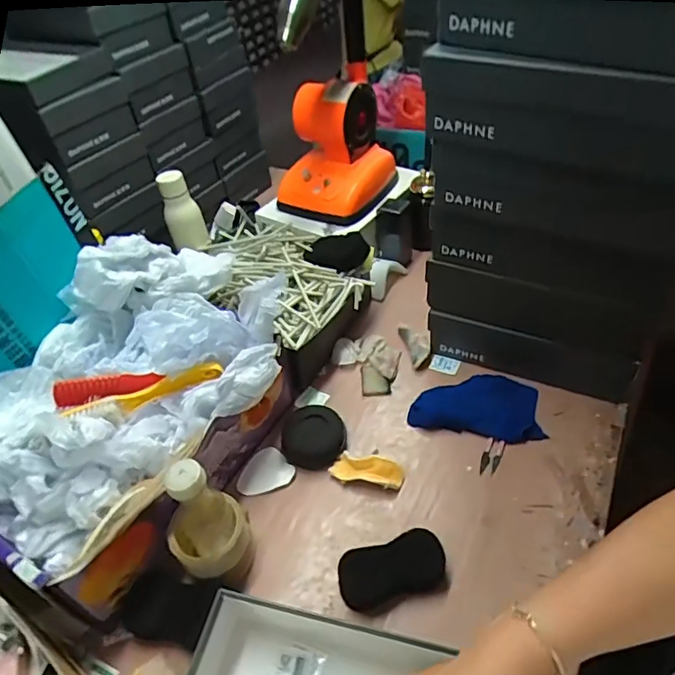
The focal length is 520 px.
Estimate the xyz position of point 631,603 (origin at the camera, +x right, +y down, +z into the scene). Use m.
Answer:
(0.200, 0.181, 0.356)

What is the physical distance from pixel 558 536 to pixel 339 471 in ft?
0.94

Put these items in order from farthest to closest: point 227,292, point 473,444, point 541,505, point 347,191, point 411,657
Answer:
point 347,191 > point 227,292 > point 473,444 > point 541,505 > point 411,657

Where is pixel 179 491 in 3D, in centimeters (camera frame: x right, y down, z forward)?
(-15.9, 15.5, 52.6)

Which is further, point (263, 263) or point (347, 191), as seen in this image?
point (347, 191)

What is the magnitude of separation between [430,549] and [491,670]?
262 mm

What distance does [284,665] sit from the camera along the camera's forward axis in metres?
0.56

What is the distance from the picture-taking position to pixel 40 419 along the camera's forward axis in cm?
58.2

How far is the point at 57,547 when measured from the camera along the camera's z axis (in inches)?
22.34

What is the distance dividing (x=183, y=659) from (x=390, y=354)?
49.4 cm

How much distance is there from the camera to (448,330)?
82.0 cm

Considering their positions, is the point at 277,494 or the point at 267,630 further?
the point at 277,494

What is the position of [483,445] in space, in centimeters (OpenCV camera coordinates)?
(20.6, 15.3, 73.7)

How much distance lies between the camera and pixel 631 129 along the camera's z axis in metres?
0.51

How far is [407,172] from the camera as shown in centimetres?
105.8

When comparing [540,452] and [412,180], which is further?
[412,180]

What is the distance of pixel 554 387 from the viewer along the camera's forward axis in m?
0.79

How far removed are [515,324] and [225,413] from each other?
0.43 m

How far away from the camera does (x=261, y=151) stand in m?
1.24

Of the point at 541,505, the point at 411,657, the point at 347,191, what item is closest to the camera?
the point at 411,657

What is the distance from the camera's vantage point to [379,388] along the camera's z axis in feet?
2.68

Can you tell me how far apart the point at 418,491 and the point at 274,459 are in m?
0.21

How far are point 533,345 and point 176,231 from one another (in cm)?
64.8
